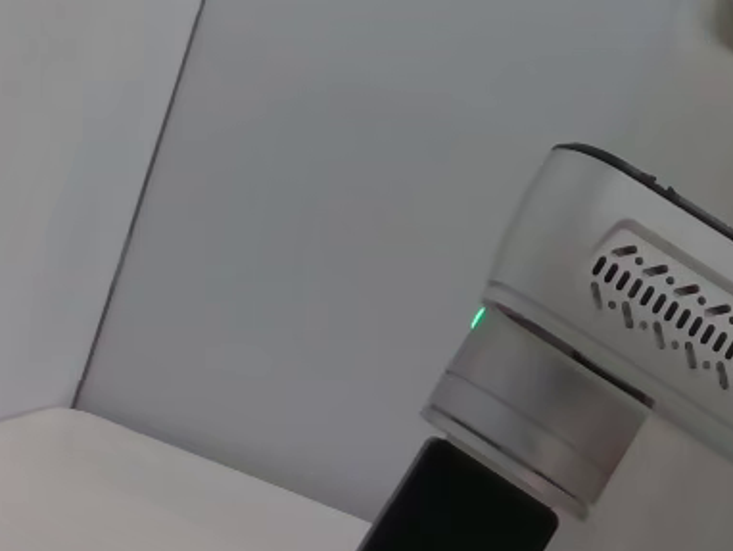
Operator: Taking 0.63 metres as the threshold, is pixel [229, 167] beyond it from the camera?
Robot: Yes
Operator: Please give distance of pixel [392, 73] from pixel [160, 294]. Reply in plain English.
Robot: About 0.27 metres, straight-line.
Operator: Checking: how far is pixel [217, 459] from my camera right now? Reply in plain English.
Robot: Around 0.98 metres.
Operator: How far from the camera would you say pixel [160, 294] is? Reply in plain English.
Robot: That's 1.00 metres.
